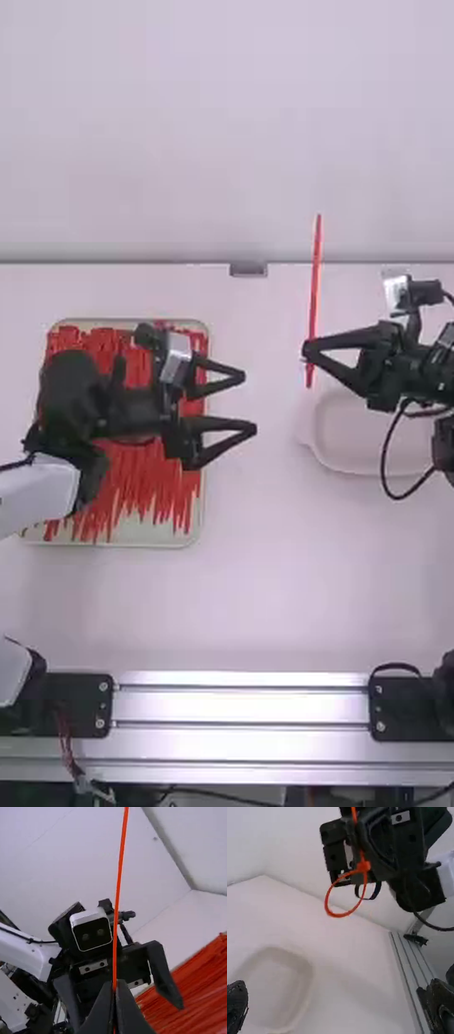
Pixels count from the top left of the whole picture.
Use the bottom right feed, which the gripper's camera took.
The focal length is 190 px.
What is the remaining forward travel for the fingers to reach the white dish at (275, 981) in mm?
~218 millimetres
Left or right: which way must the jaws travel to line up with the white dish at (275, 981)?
left
